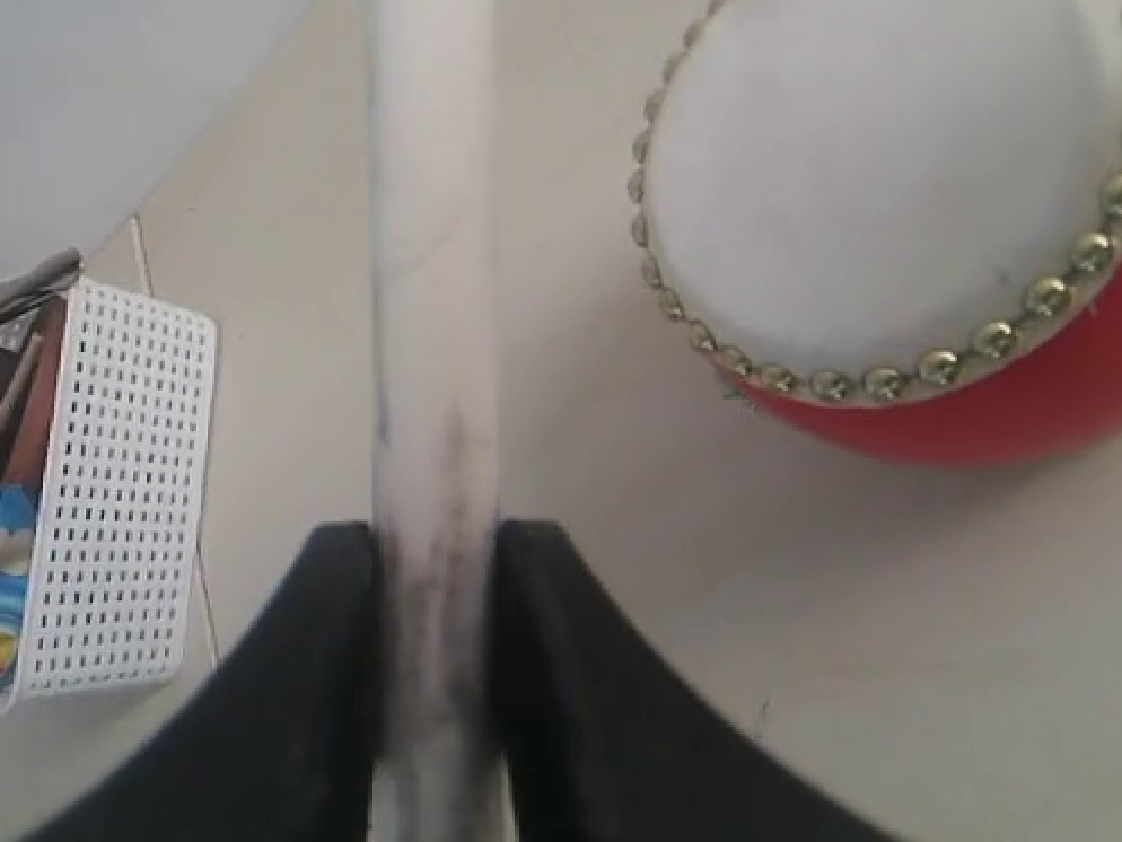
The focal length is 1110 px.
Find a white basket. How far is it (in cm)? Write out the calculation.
Position in the image: (104, 628)
Endpoints: (92, 691), (153, 301)
Apparent size = √((153 - 92)² + (691 - 301)²) = 395 px
True size ≈ 19.3 cm
Depth = focal length · true size / apparent size = 1110 · 19.3 / 395 = 54.2 cm
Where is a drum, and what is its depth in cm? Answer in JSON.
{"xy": [892, 154], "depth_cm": 23.9}
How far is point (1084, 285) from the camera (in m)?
0.215
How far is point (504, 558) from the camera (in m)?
0.107
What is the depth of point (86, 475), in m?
0.540
